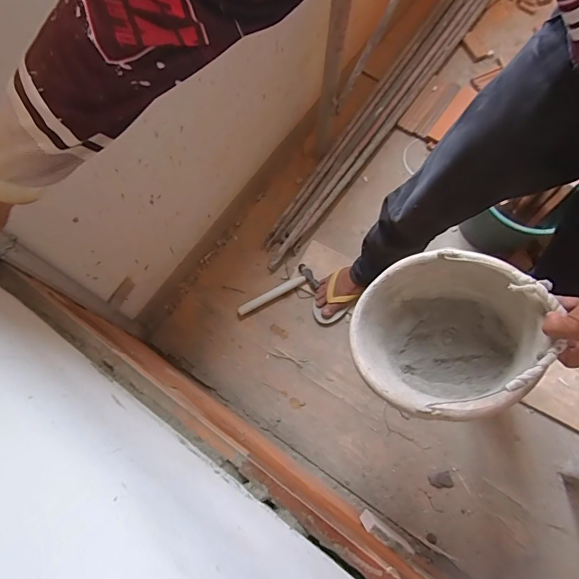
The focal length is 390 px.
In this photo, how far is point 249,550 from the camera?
0.285 m

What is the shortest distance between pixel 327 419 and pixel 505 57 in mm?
1409

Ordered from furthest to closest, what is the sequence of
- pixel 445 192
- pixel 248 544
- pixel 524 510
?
pixel 524 510, pixel 445 192, pixel 248 544

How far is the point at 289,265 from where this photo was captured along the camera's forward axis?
1.224 meters

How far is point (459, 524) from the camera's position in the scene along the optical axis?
1009 millimetres

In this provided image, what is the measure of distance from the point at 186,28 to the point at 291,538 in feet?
1.606

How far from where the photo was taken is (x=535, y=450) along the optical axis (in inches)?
43.09

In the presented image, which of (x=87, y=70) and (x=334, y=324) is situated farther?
(x=334, y=324)

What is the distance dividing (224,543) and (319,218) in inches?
42.27

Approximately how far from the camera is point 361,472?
3.416ft

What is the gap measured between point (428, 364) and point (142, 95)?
2.012 ft

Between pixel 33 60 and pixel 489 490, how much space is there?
126.6 centimetres

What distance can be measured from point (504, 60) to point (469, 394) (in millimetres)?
1370

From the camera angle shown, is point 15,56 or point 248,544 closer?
point 248,544

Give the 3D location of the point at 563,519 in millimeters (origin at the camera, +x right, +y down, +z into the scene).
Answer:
(704, 598, 1028)

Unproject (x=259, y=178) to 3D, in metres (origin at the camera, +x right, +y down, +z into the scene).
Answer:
(-0.103, -0.358, 1.299)

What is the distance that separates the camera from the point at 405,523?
1004mm

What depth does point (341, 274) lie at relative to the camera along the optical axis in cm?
116.2

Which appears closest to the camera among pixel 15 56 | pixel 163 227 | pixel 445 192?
pixel 15 56

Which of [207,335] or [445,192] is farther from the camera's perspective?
[207,335]

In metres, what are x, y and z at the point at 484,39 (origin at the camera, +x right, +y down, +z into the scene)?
(0.678, -0.872, 1.506)

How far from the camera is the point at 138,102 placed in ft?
1.067

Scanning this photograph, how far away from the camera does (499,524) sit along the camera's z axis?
3.339 feet
